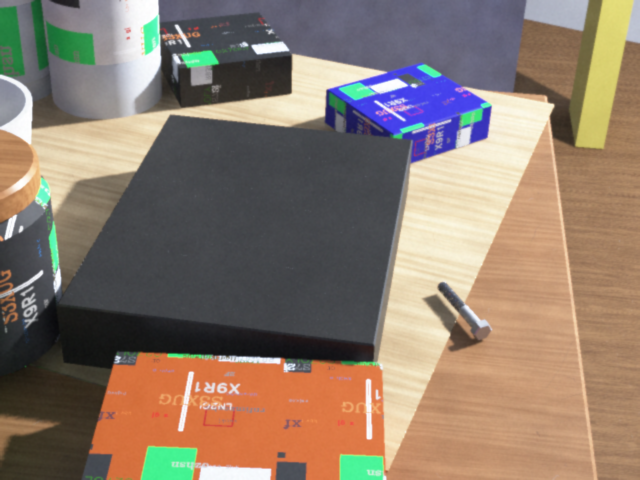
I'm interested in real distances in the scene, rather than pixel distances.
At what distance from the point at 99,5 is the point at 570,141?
2.10 m

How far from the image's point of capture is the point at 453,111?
0.71 m

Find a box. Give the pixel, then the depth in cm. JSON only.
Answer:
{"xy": [410, 110], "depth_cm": 70.8}

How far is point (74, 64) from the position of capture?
719 mm

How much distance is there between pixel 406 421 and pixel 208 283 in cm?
11.5

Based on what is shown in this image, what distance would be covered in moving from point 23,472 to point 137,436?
60 mm

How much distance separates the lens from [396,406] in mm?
514

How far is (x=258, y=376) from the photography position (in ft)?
1.59

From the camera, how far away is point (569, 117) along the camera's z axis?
275.3 centimetres

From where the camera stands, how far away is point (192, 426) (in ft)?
1.50

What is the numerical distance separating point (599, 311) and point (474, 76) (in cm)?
102.9

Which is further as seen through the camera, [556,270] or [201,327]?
[556,270]

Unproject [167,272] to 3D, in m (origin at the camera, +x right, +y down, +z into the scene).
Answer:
(-0.075, 0.016, 0.534)

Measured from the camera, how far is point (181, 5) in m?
1.17

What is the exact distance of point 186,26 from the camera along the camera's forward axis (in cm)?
79.5

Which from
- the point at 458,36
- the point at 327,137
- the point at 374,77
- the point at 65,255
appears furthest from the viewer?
the point at 458,36

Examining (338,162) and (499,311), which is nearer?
(499,311)

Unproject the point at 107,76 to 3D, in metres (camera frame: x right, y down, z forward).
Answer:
(-0.141, -0.108, 0.722)
